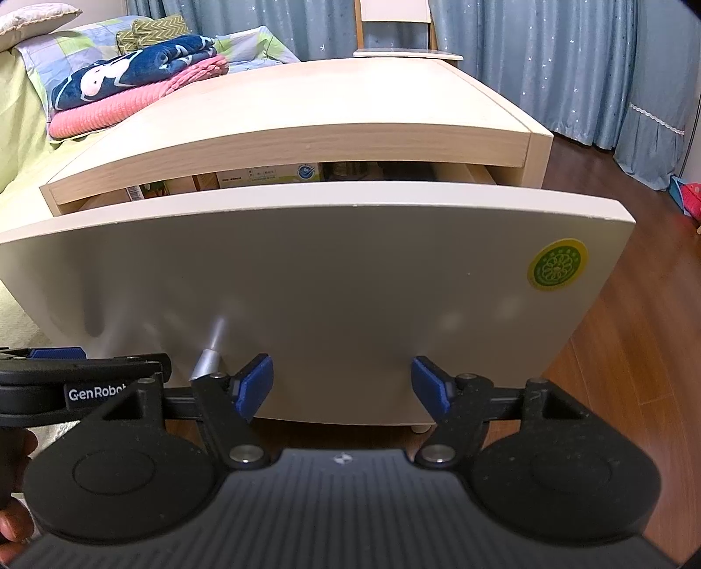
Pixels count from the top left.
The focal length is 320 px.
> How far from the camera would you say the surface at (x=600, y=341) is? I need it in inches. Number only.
22.1
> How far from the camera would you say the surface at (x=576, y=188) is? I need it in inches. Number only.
40.2
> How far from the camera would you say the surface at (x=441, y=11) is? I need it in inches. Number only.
41.1
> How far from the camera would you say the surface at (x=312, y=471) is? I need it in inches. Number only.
2.0
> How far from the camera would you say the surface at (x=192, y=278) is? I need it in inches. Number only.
4.3
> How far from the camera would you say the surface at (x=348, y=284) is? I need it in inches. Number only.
4.2
